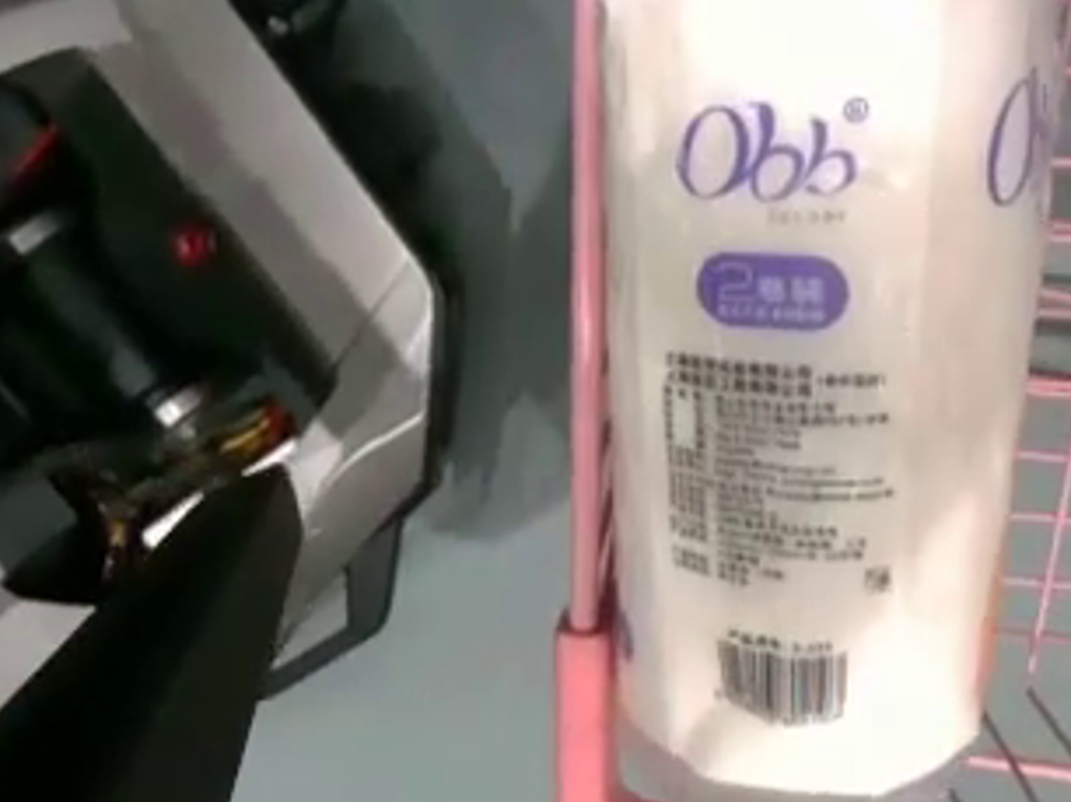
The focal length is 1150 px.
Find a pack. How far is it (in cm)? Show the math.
Position in the image: (824, 341)
Edge pixels: (607, 367), (1023, 367)
Apparent size = 1023 - 607 = 416 px
True size: about 7.2 cm
Depth = focal length * true size / apparent size = 1150 * 7.2 / 416 = 19.9 cm
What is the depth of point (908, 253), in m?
0.180
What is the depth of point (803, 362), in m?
0.187
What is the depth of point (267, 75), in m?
0.690
